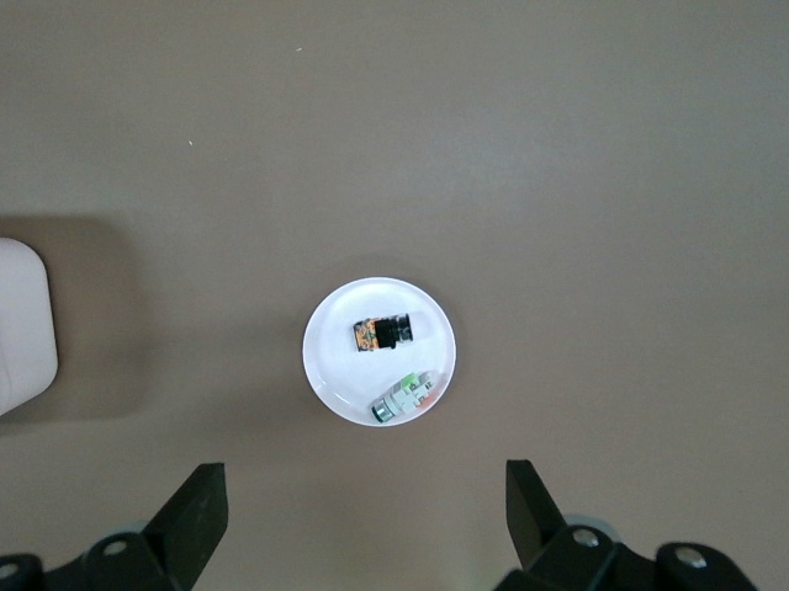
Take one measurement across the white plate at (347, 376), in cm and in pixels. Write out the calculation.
True span ~ 18.5 cm
Edges: (303, 351), (455, 351)
Span in pixels = 455 - 303 = 152 px
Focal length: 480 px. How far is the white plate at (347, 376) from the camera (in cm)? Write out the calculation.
Distance from the camera = focal length * true span / span in pixels = 480 * 18.5 / 152 = 58.4 cm
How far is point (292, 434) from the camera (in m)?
0.609
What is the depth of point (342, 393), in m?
0.598
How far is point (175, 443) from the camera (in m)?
0.612
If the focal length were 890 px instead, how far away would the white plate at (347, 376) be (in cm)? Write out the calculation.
Distance from the camera = focal length * true span / span in pixels = 890 * 18.5 / 152 = 108.3 cm
